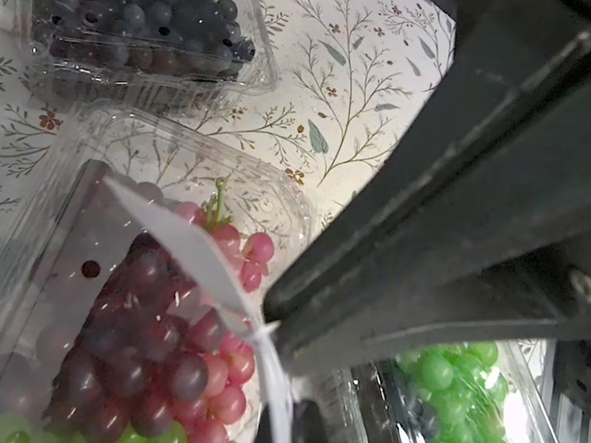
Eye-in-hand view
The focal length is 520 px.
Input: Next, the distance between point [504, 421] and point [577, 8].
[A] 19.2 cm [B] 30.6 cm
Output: B
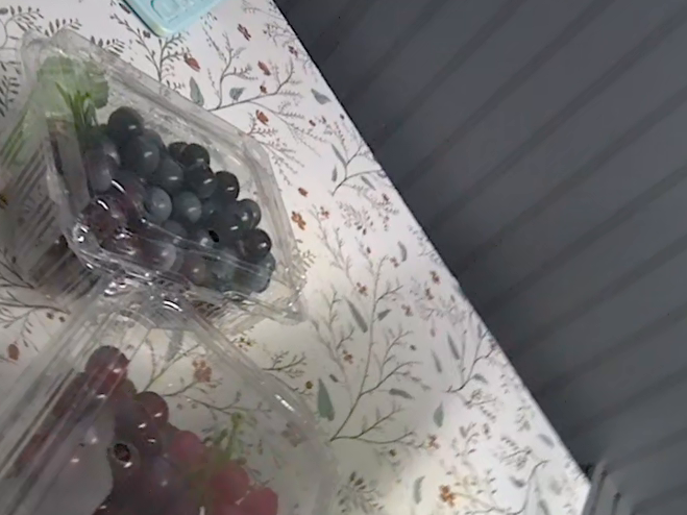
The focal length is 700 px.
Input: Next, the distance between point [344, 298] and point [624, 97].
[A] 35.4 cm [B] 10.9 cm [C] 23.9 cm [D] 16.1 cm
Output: A
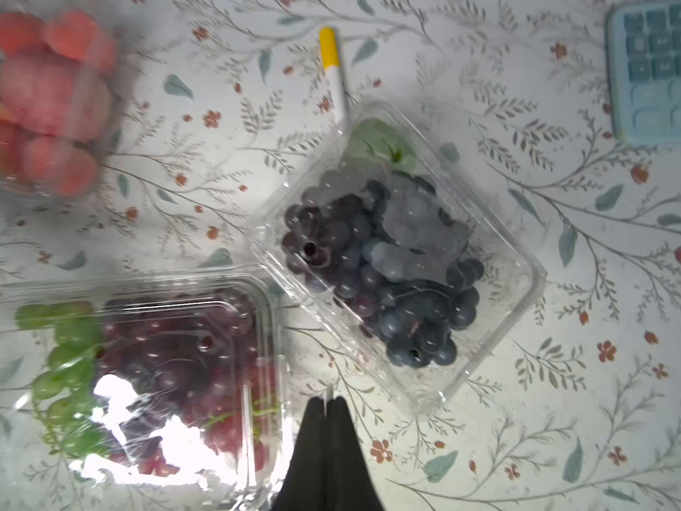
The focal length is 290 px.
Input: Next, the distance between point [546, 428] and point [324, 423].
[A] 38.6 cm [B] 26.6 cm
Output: B
